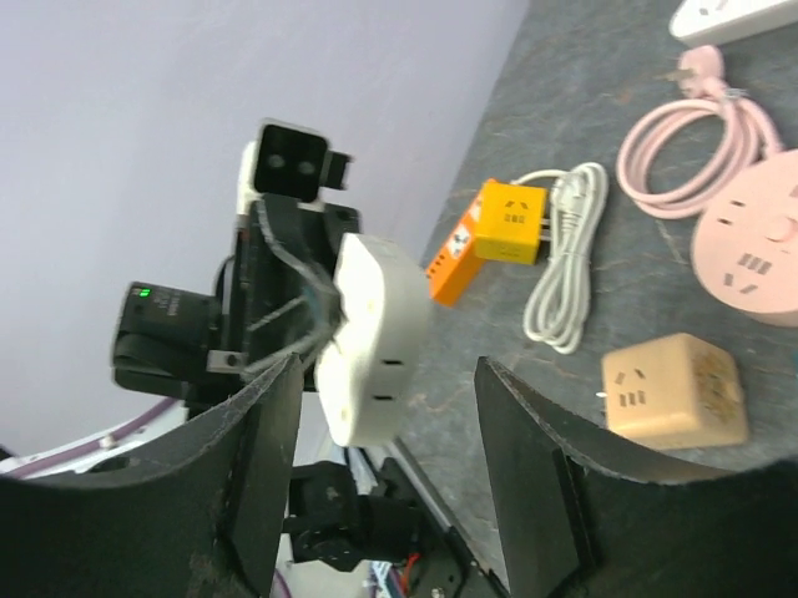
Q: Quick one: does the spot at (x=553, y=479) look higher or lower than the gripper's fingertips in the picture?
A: The spot at (x=553, y=479) is lower in the picture.
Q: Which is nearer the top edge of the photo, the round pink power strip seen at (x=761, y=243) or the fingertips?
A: The round pink power strip seen at (x=761, y=243) is closer to the top edge than the fingertips.
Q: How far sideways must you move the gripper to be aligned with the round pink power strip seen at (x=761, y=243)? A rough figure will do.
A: Looks like 9 in right.
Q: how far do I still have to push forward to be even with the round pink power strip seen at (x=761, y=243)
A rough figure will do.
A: That'd be 5 in.
